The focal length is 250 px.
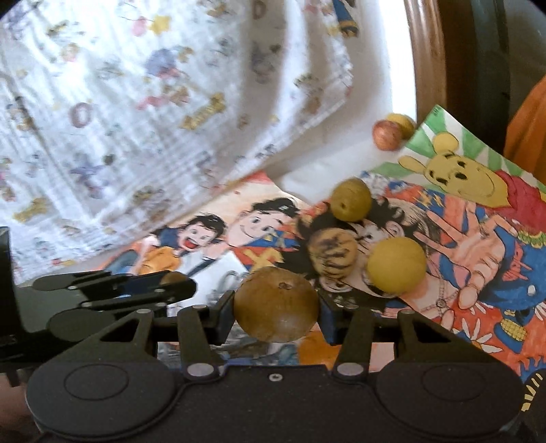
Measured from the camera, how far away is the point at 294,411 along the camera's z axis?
0.043m

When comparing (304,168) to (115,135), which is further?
(304,168)

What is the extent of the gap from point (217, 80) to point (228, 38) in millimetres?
65

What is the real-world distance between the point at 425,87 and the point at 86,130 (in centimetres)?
60.2

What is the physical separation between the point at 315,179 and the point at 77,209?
389 mm

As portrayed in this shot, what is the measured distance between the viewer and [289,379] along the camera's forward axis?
2.11 inches

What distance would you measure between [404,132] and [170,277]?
1.644ft

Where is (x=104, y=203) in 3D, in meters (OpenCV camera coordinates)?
(-0.246, -0.045, 0.307)

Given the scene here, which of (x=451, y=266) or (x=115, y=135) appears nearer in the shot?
(x=451, y=266)

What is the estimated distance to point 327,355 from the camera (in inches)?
7.29

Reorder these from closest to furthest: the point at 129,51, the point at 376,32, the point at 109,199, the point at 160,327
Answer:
the point at 160,327 → the point at 129,51 → the point at 109,199 → the point at 376,32

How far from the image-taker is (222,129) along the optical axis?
1.106ft

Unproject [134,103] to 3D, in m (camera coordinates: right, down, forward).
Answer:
(-0.181, -0.170, 0.259)

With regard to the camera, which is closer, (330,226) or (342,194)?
(342,194)

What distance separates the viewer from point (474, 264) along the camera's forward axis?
0.727 ft

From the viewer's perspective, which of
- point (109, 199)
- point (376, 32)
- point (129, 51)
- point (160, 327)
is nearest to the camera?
point (160, 327)

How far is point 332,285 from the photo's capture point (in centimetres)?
26.5

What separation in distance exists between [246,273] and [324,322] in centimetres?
19.4

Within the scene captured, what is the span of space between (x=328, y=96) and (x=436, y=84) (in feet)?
0.781

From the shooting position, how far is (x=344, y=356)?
6.2 cm

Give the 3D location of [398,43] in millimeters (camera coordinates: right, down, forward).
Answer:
(262, -411, 383)

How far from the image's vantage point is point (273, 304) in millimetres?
118

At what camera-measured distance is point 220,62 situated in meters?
0.280
